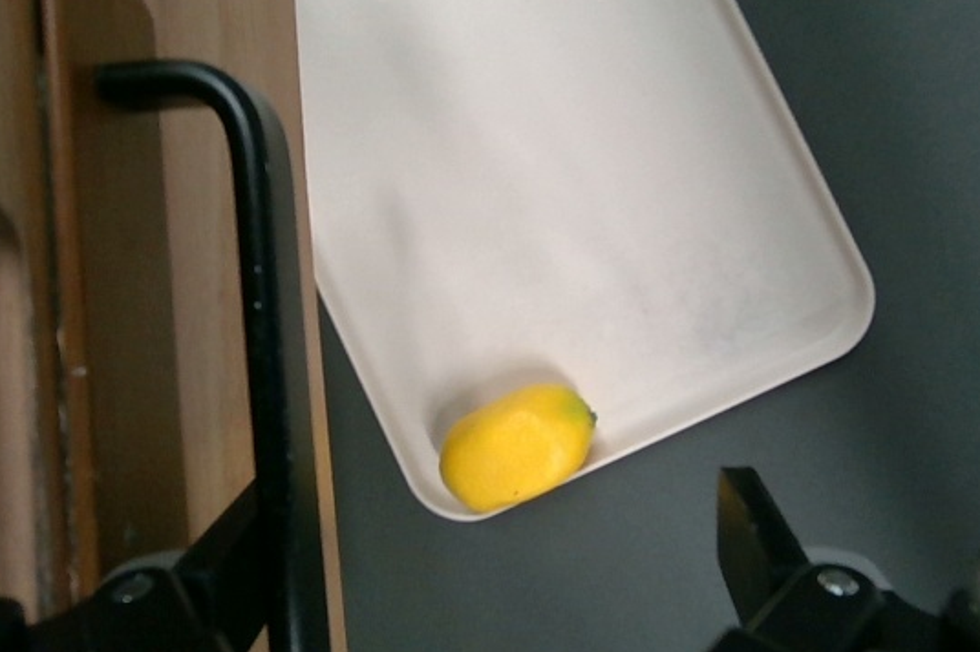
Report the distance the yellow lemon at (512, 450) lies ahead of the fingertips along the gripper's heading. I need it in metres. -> 0.181 metres
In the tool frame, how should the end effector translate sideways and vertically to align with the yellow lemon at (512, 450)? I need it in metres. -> 0.008 metres left, then 0.074 metres down
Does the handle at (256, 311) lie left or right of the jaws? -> Left
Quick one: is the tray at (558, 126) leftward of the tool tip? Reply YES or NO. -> NO
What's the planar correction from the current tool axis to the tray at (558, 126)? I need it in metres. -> 0.014 metres right, then 0.084 metres up
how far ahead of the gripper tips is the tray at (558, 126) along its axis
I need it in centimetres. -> 24.5 centimetres
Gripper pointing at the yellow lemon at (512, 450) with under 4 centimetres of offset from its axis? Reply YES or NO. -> NO
